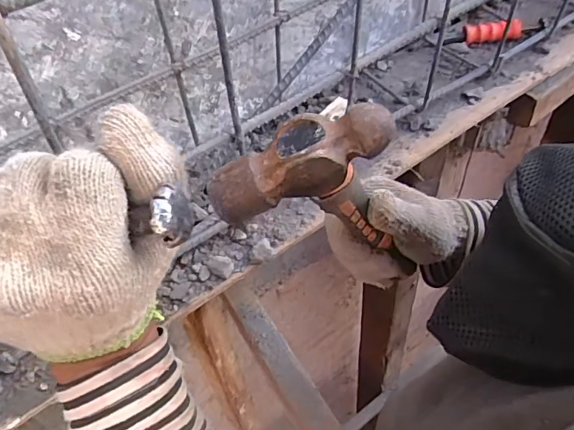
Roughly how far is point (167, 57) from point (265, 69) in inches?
5.95

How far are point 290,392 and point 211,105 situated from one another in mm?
378

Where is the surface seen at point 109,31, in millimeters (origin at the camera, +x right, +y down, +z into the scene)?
(-183, -190, 503)

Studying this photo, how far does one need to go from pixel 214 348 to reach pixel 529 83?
0.668 meters

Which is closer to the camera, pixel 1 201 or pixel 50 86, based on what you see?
pixel 1 201

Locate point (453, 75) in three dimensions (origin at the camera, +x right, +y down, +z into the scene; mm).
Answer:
(257, -215, 749)

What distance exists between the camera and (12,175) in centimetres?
19.0

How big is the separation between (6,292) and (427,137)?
0.594m

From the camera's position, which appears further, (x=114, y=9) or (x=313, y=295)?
(x=313, y=295)

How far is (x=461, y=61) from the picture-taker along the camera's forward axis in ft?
2.509

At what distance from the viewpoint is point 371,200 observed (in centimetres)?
34.4

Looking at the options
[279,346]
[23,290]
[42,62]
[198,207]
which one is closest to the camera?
[23,290]

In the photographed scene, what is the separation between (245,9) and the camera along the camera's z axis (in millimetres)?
584

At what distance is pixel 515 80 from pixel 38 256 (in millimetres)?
747

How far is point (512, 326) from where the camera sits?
25.5 centimetres

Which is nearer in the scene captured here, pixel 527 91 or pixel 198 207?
pixel 198 207

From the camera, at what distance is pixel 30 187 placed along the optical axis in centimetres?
18.8

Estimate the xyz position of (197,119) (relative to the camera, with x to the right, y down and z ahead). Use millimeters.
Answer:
(-117, -126, 640)

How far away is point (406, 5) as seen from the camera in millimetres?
748

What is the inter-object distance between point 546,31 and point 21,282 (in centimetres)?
85.7

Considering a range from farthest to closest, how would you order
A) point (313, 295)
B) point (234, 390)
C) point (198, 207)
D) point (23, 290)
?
point (313, 295), point (234, 390), point (198, 207), point (23, 290)

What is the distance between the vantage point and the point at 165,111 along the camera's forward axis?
0.603 m

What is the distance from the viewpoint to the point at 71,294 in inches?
7.08
